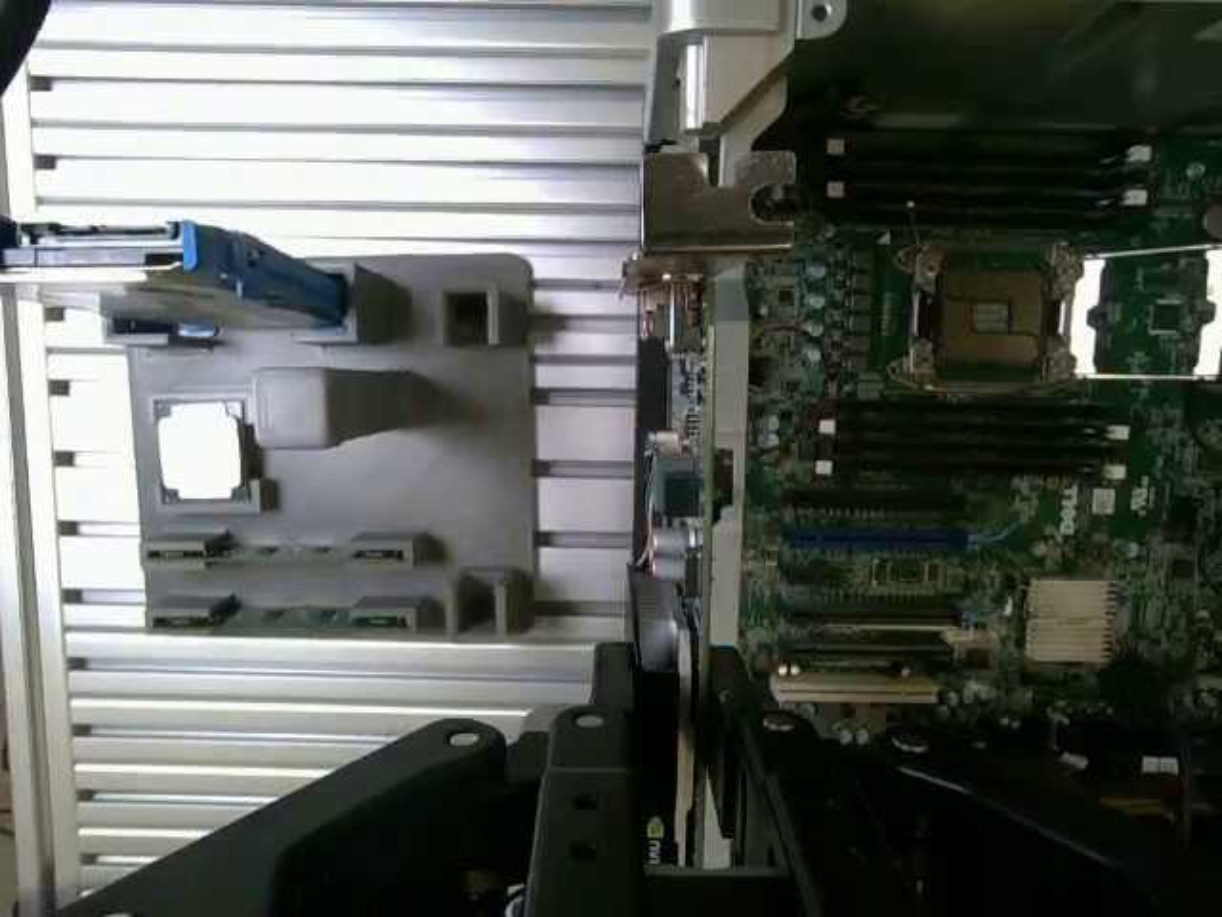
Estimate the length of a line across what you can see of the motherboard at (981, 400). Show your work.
True size ≈ 30.4 cm
Endpoints: (981, 136), (981, 717)
Size in pixels = 717 − 136 = 581 px
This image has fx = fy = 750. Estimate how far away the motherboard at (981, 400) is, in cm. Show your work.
Depth = focal length × true size / size in pixels = 750 × 30.4 / 581 = 39.2 cm
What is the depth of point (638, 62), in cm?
38.9
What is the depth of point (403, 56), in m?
0.390
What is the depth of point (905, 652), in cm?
40.0
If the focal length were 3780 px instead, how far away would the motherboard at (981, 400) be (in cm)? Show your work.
Depth = focal length × true size / size in pixels = 3780 × 30.4 / 581 = 197.8 cm
